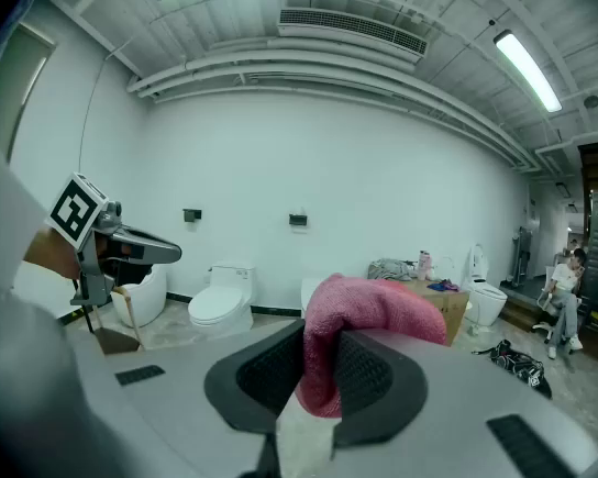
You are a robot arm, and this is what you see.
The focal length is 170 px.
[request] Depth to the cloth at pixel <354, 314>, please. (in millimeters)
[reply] 89mm
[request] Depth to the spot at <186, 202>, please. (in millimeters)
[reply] 1679mm
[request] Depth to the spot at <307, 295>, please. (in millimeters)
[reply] 1260mm
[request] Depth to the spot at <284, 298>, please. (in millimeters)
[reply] 1746mm
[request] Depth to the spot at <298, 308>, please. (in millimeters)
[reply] 1753mm
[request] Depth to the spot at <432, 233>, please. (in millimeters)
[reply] 1604mm
